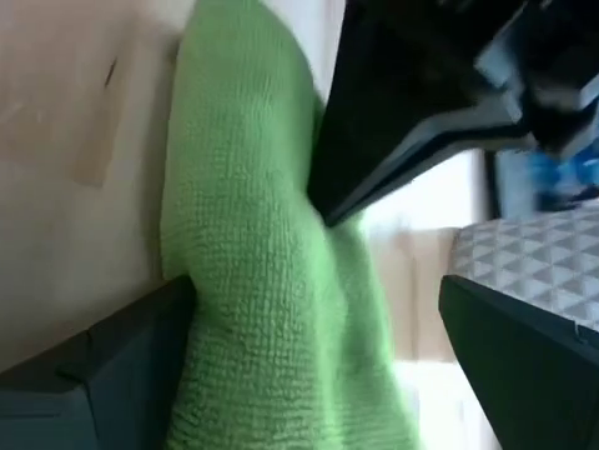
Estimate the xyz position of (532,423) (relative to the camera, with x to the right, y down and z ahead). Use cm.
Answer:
(4.3, 3.7, 7.5)

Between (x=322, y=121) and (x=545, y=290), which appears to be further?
(x=545, y=290)

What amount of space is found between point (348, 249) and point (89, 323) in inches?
3.15

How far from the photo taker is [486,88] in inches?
3.94

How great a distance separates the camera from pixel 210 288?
0.317 feet

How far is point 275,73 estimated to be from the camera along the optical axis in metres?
0.11

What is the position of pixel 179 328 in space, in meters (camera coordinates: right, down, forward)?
(-0.026, 0.022, 0.088)

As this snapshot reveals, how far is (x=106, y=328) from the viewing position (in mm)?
70

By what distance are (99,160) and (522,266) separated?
0.29 m

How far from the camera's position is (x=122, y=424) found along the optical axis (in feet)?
0.21

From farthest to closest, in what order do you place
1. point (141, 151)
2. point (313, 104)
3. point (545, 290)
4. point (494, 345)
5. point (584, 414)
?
point (545, 290) → point (313, 104) → point (141, 151) → point (494, 345) → point (584, 414)

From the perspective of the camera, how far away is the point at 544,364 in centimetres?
7.2

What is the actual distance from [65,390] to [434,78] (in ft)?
0.35

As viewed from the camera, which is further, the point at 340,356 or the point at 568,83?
the point at 340,356

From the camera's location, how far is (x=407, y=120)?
0.371 ft

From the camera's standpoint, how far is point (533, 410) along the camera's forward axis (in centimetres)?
7.5
